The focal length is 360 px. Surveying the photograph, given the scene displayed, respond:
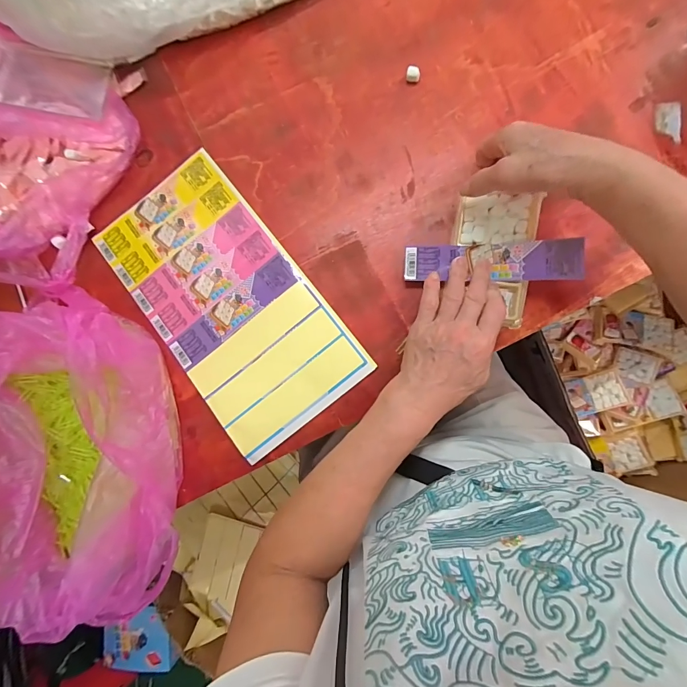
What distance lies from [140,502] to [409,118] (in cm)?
50.3

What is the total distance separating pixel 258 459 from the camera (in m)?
0.397

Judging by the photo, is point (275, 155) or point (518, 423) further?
point (518, 423)

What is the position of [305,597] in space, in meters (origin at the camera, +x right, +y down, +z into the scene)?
(-0.030, 0.202, 0.283)

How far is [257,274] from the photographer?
41.1 centimetres

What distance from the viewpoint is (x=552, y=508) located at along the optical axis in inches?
9.99

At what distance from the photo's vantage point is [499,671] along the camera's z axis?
0.561ft

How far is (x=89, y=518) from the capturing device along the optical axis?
0.346 m

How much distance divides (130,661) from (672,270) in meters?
1.223

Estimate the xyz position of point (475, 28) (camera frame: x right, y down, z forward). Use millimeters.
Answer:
(148, -353, 400)

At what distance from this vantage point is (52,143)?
0.437 m

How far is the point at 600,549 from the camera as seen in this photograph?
0.204 metres

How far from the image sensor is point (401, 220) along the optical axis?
39.5 centimetres

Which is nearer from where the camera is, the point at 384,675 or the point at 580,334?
the point at 384,675

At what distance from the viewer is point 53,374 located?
41.2 centimetres

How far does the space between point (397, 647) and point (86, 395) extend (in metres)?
0.341

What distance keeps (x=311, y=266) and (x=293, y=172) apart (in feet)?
0.376

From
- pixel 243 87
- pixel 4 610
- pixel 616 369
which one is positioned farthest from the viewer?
pixel 616 369

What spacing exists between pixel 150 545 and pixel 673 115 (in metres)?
0.691

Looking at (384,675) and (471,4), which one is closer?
(384,675)

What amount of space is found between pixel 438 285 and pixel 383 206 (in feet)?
0.378

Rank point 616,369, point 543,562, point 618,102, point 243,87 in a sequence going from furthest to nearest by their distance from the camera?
1. point 616,369
2. point 243,87
3. point 618,102
4. point 543,562

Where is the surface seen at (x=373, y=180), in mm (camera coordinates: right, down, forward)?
(34, -183, 402)
